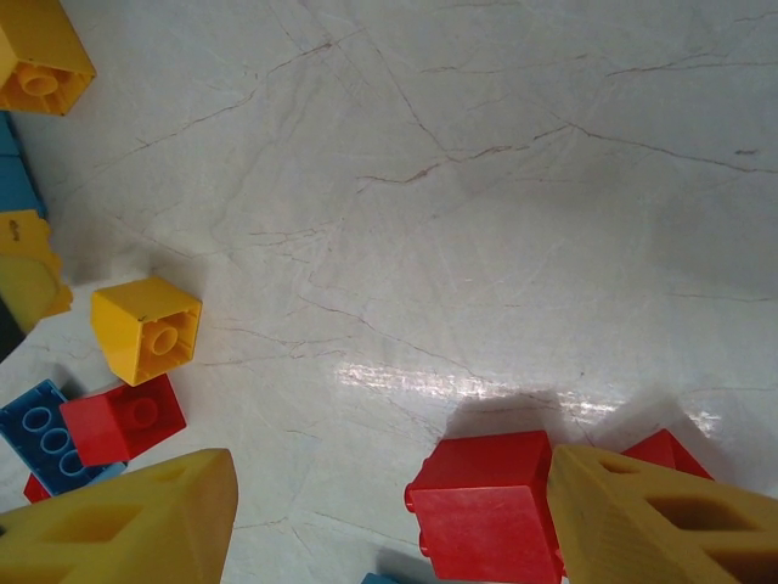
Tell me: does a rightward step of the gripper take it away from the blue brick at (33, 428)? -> yes
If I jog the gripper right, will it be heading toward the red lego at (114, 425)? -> no
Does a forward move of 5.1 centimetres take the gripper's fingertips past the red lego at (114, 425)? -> no
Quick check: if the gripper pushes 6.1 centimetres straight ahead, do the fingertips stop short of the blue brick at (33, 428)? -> yes
